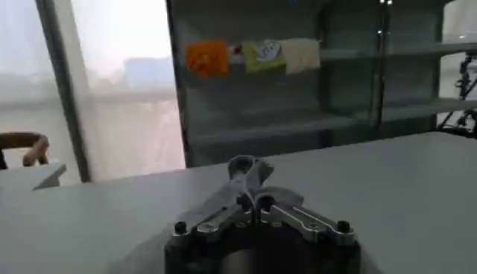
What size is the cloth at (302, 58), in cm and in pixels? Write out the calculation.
Physical size ≈ 15.7 cm
Opposite edges: (298, 38), (305, 70)
Apparent size = √((305 - 298)² + (70 - 38)²) = 33 px
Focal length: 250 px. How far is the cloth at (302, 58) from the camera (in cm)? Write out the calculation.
Distance from the camera = focal length × physical size / apparent size = 250 × 15.7 / 33 = 118.9 cm
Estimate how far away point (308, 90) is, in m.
1.645
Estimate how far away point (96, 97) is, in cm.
158.7
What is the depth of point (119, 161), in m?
1.713
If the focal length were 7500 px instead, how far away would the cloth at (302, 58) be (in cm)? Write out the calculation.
Distance from the camera = focal length × physical size / apparent size = 7500 × 15.7 / 33 = 3568.2 cm
